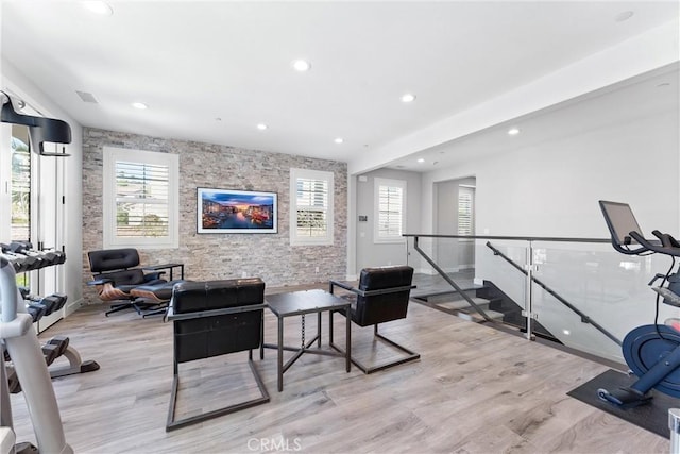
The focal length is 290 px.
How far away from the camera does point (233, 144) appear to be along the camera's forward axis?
5.55m

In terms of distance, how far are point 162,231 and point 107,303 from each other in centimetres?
142

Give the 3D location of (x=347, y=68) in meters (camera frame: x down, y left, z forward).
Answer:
(-1.55, -0.08, 2.84)

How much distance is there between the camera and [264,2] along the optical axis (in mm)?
2010

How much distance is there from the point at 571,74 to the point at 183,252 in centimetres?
604

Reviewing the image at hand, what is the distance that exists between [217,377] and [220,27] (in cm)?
287

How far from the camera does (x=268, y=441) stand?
1.75 metres

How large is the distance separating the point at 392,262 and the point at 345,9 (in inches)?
242

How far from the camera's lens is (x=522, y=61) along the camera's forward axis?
8.77 feet

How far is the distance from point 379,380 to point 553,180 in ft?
15.9

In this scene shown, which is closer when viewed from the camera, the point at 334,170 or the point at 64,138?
the point at 64,138

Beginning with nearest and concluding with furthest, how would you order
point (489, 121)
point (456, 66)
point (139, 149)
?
point (456, 66), point (489, 121), point (139, 149)

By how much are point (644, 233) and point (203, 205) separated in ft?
22.8

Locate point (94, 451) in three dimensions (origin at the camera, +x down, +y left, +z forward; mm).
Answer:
(1299, 1425, 1678)

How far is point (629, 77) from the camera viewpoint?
237 centimetres

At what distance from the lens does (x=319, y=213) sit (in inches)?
262

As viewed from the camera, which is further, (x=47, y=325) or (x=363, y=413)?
(x=47, y=325)

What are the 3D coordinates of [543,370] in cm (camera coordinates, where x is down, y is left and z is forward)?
(130, -185, 263)

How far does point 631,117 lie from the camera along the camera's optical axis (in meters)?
4.01

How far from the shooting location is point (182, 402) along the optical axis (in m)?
2.14

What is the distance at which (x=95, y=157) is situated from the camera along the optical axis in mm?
4746

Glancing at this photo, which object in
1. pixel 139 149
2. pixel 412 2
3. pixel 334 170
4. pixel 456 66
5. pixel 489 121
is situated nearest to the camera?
pixel 412 2
